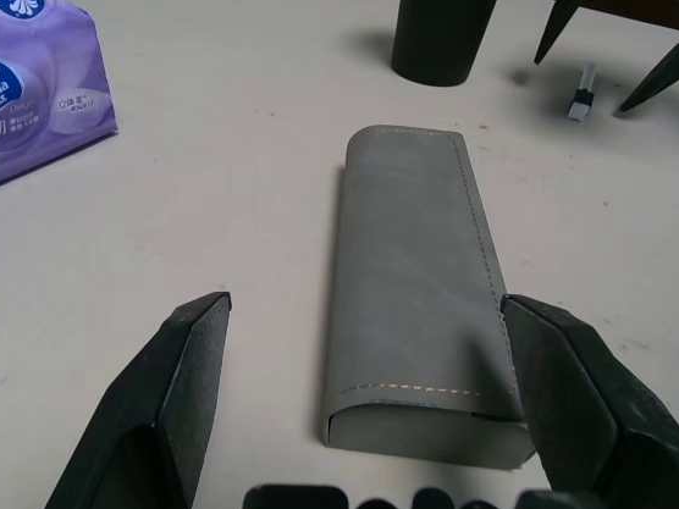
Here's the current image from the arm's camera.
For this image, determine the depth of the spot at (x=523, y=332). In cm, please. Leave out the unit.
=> 10.8
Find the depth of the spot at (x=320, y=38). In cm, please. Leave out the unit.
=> 39.9
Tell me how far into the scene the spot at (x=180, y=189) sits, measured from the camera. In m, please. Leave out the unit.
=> 0.222
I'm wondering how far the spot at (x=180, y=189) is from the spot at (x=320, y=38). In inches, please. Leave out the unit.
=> 9.4
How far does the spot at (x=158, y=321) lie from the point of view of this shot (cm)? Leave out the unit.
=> 16.4
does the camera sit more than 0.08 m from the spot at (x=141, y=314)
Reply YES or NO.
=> YES
